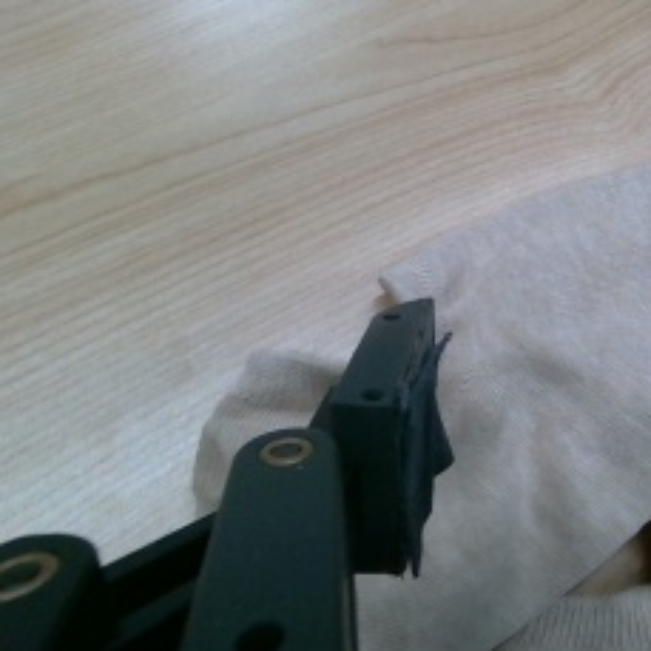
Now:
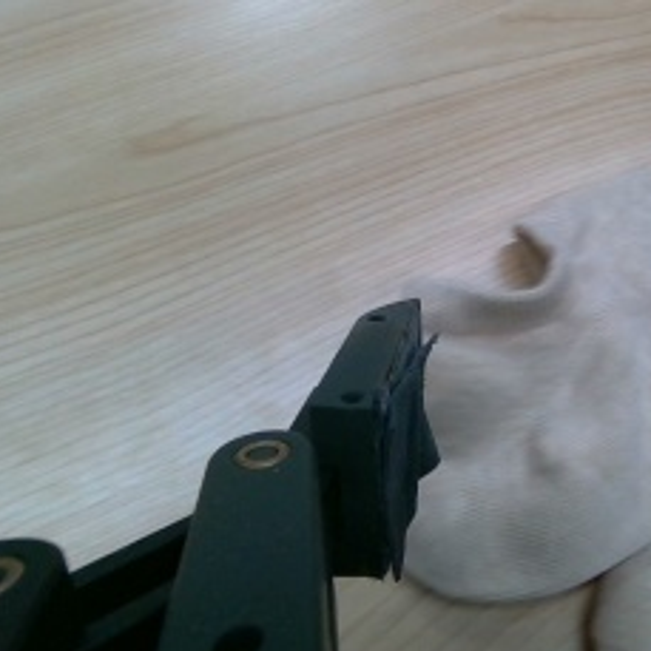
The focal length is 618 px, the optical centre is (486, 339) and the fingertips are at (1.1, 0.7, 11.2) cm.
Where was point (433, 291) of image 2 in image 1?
[277, 364]
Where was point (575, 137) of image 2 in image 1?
[457, 170]
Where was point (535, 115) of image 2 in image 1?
[413, 148]
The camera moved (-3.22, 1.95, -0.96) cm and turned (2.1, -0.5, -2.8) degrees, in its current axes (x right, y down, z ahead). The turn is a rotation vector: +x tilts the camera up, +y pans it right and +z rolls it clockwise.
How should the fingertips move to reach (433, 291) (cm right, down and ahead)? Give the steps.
Same point in image 1: (277, 364)
Lens distortion: small
Corrected for the turn = (277, 364) rotated by (-2.1, 0.5, 2.8) degrees = (281, 377)
Shift in x = 281 - 433 = -152 px
Pixels from centre = 281 - 486 = -205 px
Depth = (focal length · move right - pixels from centre · move ahead) / shift = (618 · (-3.22) - (-205) · (-0.96)) / (-152) = (-1989.96 - 196.8) / (-152) = -2186.76 / (-152) = 14.4 cm
Right of the camera = (x - centre x) · depth / focal length = (433 - 486) · 14.4 / 618 = -1.2 cm
Down from the camera = (y - centre y) · depth / focal length = (291 - 339) · 14.4 / 618 = -1.1 cm
Offset = (right, down, depth) - fingertips = (-1.2, -1.1, 14.4) - (1.1, 0.7, 11.2) = (-2.3, -1.8, 3.2) cm
If I closed now, would that point be between the fingertips? no
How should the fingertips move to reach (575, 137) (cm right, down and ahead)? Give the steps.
Same point in image 1: (457, 170)
Lens distortion: small
Corrected for the turn = (457, 170) rotated by (-2.1, 0.5, 2.8) degrees = (470, 193)
Shift in x = 470 - 575 = -105 px
Pixels from centre = 470 - 486 = -16 px
Depth = (focal length · move right - pixels from centre · move ahead) / shift = (618 · (-3.22) - (-16) · (-0.96)) / (-105) = (-1989.96 - 15.36) / (-105) = -2005.32 / (-105) = 19.1 cm
Right of the camera = (x - centre x) · depth / focal length = (575 - 486) · 19.1 / 618 = 2.8 cm
Down from the camera = (y - centre y) · depth / focal length = (137 - 339) · 19.1 / 618 = -6.2 cm
Offset = (right, down, depth) - fingertips = (2.8, -6.2, 19.1) - (1.1, 0.7, 11.2) = (1.7, -6.9, 7.9) cm
If I closed now, would that point be between the fingertips? no
